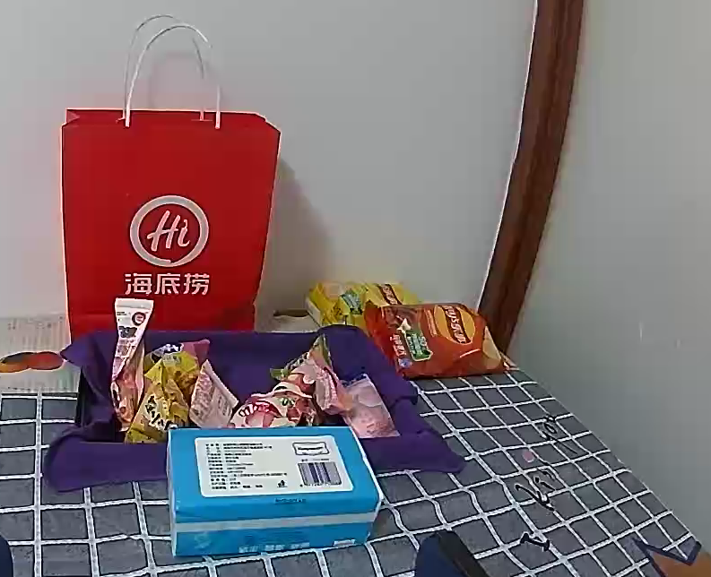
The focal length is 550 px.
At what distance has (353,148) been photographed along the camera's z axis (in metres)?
0.759

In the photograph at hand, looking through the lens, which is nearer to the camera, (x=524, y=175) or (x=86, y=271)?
(x=86, y=271)

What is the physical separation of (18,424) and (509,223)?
0.798 meters

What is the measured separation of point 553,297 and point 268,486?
667 mm

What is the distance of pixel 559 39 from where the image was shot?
79.0 cm

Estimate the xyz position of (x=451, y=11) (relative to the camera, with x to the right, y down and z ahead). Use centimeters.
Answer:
(16.3, -41.1, 73.7)

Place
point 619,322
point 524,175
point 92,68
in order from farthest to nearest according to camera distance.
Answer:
point 524,175, point 619,322, point 92,68

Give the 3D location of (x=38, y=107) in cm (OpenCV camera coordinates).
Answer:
(-35.3, -23.1, 54.5)

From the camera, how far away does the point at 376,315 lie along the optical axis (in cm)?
70.2

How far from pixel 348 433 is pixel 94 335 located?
0.310 m

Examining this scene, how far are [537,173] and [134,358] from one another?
2.308 feet

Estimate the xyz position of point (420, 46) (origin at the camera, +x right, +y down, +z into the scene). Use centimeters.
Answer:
(11.0, -34.9, 73.8)

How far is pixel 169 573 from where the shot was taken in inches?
13.02

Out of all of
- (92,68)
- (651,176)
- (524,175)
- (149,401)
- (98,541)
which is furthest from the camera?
(524,175)

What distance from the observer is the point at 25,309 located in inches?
24.82

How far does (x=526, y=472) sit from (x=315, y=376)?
249 mm

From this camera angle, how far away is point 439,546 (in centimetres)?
10.3

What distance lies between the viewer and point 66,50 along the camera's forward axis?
1.755 feet

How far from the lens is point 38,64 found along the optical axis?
20.65 inches

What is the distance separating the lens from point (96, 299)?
567 millimetres

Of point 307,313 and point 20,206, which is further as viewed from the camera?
point 307,313

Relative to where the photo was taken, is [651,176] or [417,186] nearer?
[651,176]

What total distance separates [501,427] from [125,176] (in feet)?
1.643
